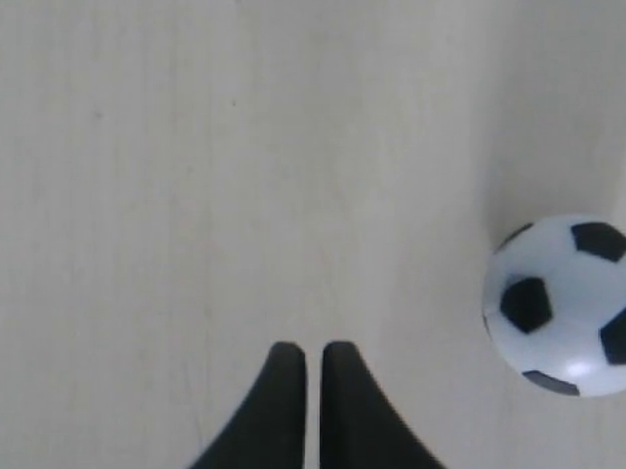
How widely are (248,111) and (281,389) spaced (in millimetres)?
62

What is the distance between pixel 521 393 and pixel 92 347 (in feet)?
0.314

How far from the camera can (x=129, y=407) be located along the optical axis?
144mm

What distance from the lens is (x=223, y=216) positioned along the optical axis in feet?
0.454

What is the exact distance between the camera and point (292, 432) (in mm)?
86

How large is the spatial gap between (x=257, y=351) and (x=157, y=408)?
0.025m

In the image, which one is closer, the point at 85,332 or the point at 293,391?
the point at 293,391

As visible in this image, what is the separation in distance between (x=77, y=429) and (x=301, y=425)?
7.5 cm

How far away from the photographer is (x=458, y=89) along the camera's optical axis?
5.44 inches

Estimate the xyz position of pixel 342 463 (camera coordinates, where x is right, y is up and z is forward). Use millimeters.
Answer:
(4, -27, 80)

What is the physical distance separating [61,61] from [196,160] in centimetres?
3.2

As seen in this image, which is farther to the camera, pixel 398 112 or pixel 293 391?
pixel 398 112

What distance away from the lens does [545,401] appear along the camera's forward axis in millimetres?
153

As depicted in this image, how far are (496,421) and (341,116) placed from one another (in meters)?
0.078

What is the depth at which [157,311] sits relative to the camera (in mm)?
141

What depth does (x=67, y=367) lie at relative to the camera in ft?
0.462

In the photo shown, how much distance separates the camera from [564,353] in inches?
4.51

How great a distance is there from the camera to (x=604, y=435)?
0.156m

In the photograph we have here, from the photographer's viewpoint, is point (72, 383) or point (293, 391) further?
point (72, 383)

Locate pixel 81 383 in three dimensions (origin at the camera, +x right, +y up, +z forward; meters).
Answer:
(-0.049, -0.031, 0.142)

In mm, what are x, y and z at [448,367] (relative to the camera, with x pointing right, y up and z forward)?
(31, -30, 149)
